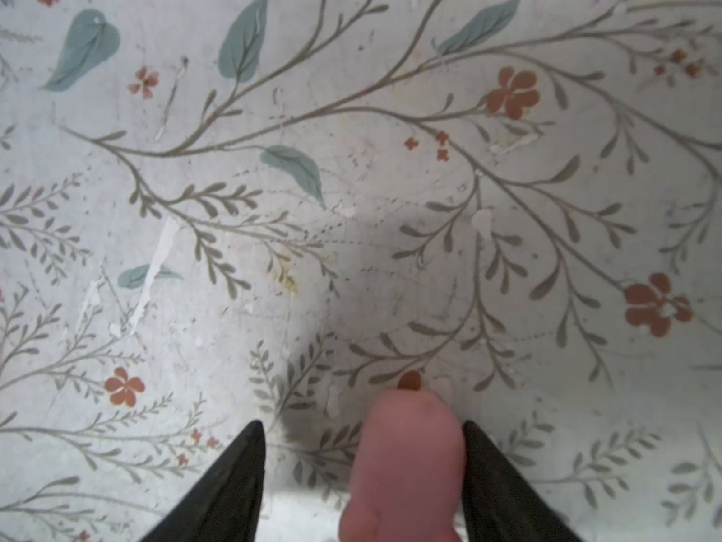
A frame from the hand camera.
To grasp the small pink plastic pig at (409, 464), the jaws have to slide right.
